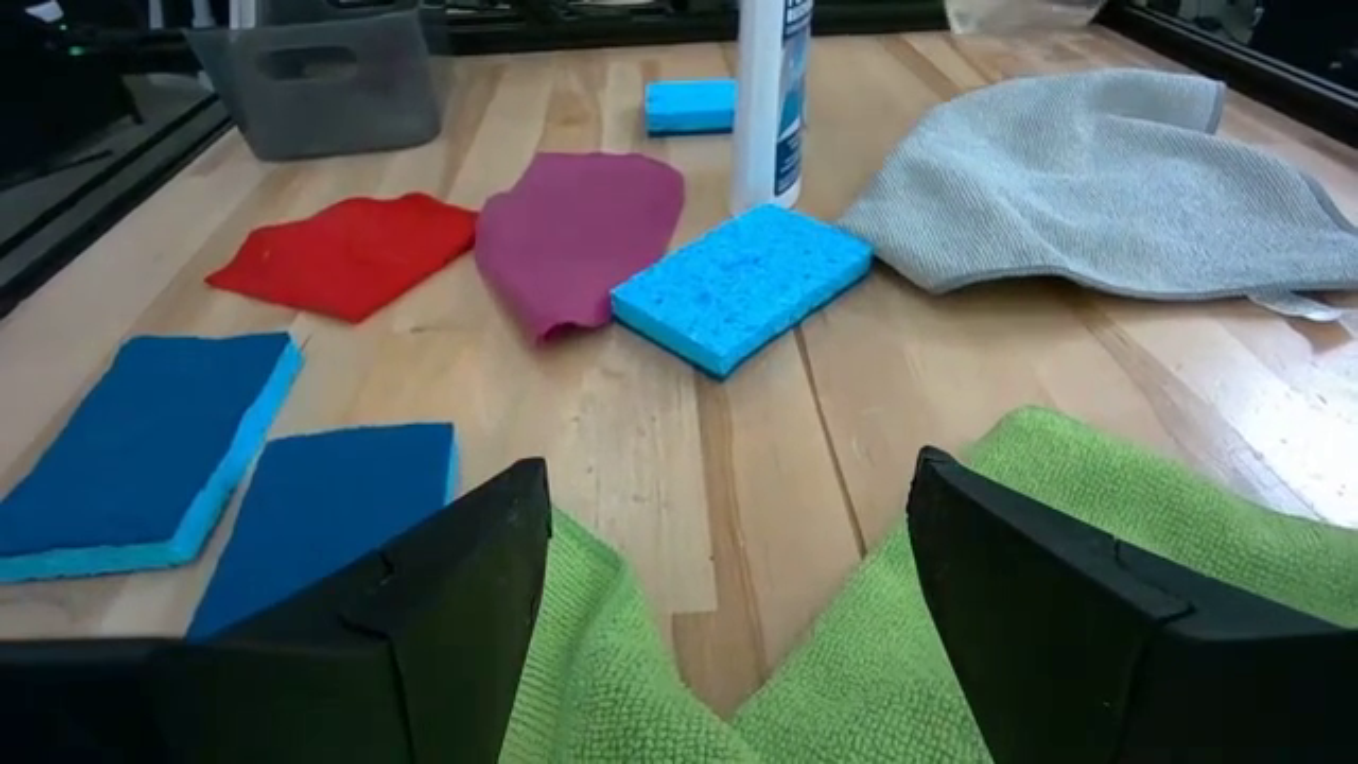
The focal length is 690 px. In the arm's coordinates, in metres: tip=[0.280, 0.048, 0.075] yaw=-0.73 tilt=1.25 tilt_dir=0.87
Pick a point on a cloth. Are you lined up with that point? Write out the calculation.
Cloth: at (817, 705)
Where the gripper would land if lowered straight down: (749, 715)
Offset right in the image ~ 0.016 m
Offset up in the image ~ 0.002 m
Image right, in the arm's axes = (cos(yaw), sin(yaw)) = (cos(-0.73), sin(-0.73)) = (0.745, -0.667)
Image up, in the arm's axes = (-sin(yaw), cos(yaw)) = (0.667, 0.745)
Move = offset right * image right + offset up * image up = 0.016 * (0.745, -0.667) + 0.002 * (0.667, 0.745) = (0.013, -0.009) m
Goal = tip + move = (0.280, 0.048) + (0.013, -0.009) = (0.293, 0.039) m
Distance to move = sqrt(0.013**2 + (-0.009)**2) = 0.016 m
Lined up (within 0.02 m)? 0.016 < 0.02, so yes
